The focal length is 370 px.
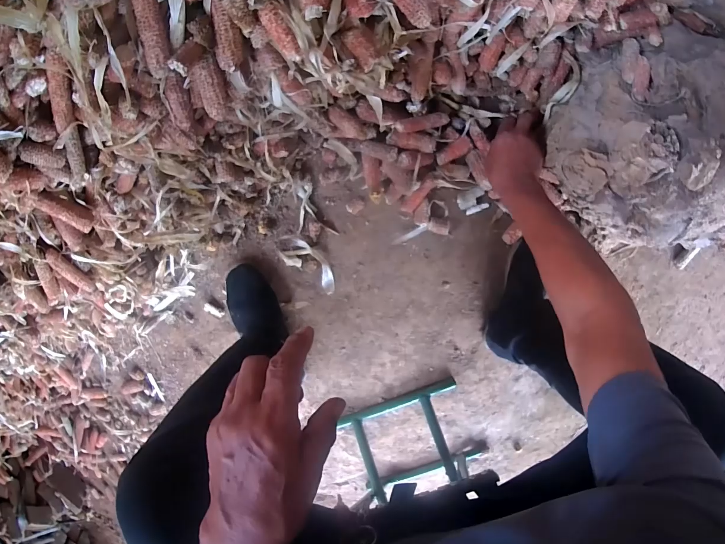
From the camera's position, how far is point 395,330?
71.0 centimetres

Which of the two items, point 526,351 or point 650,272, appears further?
point 650,272

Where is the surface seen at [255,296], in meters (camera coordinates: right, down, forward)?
(-0.191, 0.041, 0.631)

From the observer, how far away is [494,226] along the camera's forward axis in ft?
2.103

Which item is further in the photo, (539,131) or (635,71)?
(539,131)

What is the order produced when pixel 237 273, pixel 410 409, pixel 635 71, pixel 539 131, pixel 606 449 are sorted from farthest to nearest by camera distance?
pixel 410 409 > pixel 237 273 > pixel 539 131 > pixel 635 71 > pixel 606 449

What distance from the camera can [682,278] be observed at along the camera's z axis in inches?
25.97

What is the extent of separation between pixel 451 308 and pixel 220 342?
486 mm

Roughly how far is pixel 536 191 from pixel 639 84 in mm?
228

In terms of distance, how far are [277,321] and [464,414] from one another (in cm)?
46.3

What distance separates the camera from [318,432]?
240mm

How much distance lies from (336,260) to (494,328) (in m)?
0.317

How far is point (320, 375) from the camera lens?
2.439 ft

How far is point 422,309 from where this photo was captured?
0.696m

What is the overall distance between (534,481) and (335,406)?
0.370 m

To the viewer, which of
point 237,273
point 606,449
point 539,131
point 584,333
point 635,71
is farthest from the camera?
point 237,273

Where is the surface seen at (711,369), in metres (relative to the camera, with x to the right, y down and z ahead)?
(1.087, 0.310, 0.731)

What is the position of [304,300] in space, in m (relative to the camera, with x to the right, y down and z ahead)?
(-0.111, 0.052, 0.686)

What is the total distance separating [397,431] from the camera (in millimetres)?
766

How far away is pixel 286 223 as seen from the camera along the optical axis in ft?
2.155

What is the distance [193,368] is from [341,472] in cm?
43.5

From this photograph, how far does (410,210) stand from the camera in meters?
0.633

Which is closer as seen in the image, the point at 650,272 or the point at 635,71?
the point at 635,71
